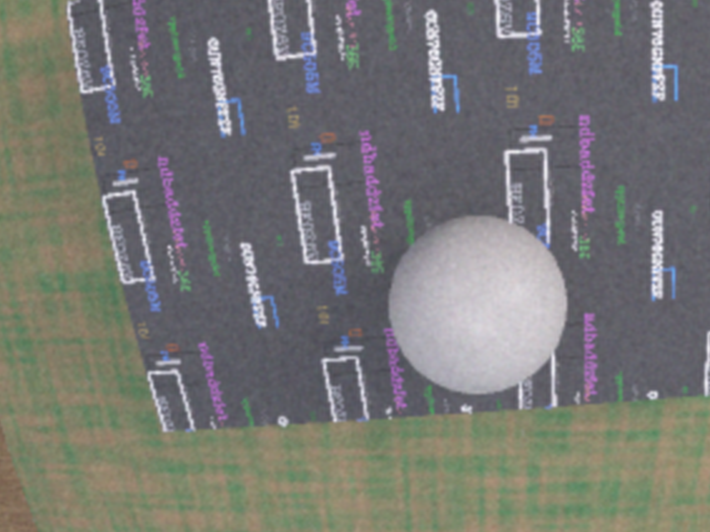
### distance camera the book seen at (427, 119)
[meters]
0.182 meters

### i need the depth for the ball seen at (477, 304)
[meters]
0.155 meters

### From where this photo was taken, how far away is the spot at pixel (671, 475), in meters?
0.236 meters

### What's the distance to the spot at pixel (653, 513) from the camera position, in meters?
0.242 meters

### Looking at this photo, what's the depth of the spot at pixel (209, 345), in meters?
0.211 meters

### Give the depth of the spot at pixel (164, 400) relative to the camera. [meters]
0.219 meters

